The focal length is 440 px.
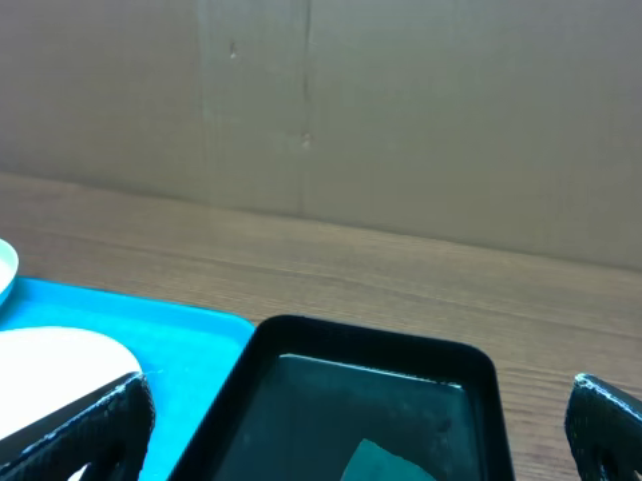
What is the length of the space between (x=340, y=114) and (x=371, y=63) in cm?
7.6

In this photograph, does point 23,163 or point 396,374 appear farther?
point 23,163

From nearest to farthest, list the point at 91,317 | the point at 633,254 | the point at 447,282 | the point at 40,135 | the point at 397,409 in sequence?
the point at 397,409 → the point at 91,317 → the point at 447,282 → the point at 633,254 → the point at 40,135

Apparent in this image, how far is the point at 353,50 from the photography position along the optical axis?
1.774ft

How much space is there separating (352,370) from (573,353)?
0.221 metres

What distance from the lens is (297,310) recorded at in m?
0.446

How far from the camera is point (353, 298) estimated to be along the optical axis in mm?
471

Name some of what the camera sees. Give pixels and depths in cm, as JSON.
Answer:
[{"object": "black tray", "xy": [375, 345], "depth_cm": 35.7}, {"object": "turquoise tray", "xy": [187, 354], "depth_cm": 37.5}]

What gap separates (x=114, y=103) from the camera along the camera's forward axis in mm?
658

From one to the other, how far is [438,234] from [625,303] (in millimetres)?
250

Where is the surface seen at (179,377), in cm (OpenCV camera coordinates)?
(-11.0, 10.8, 35.2)

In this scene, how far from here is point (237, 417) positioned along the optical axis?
0.312 meters

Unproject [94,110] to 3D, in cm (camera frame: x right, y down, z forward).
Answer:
(-33.6, -19.5, 67.3)

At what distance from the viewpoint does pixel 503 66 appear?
0.506 metres

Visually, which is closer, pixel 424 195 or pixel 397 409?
pixel 397 409

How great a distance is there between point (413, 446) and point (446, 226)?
1.223 feet

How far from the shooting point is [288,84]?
57.9 centimetres

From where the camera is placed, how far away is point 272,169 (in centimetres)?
63.8
